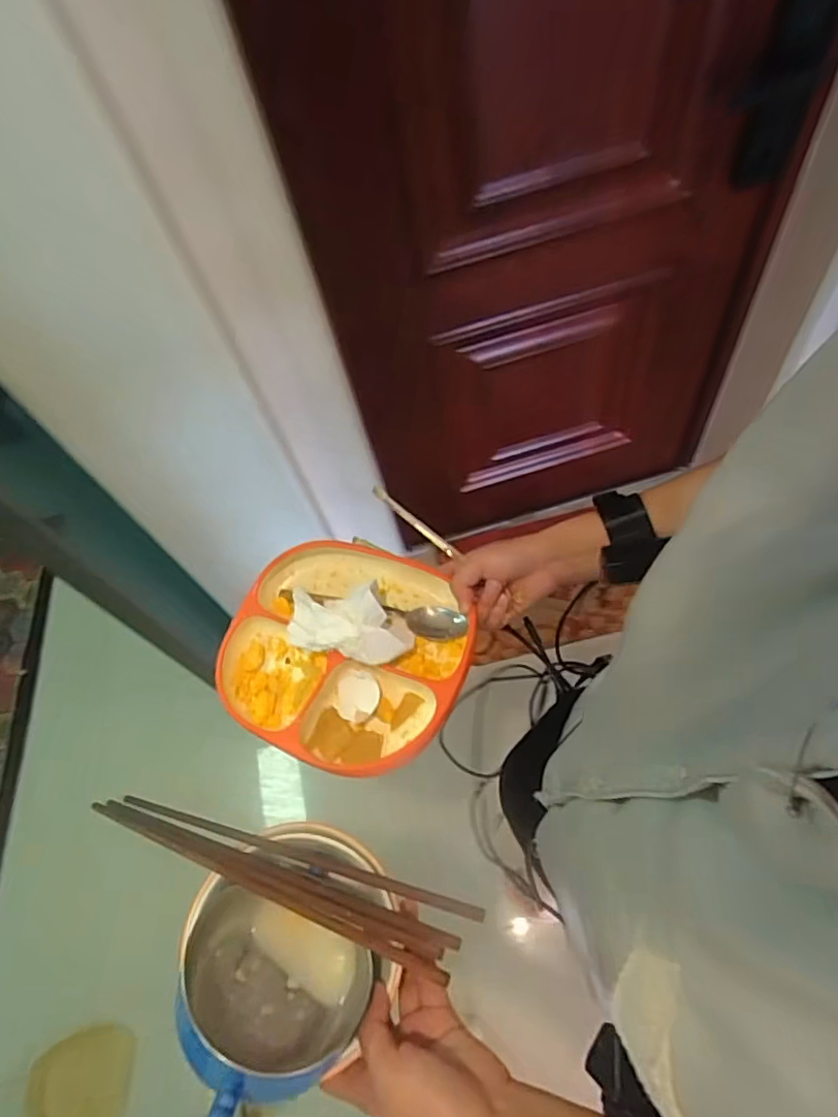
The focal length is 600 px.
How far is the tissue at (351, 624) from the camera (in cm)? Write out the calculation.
Edges: (288, 636), (414, 636)
Physical span ≈ 10.4 cm
Apparent span = 414 - 288 = 126 px
Distance = focal length × physical span / apparent span = 600 × 10.4 / 126 = 49.5 cm
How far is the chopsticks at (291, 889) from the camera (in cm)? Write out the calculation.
Edges: (93, 810), (458, 936)
Physical span ≈ 24.8 cm
Apparent span = √((458 - 93)² + (936 - 810)²) = 386 px
Distance = focal length × physical span / apparent span = 600 × 24.8 / 386 = 38.5 cm
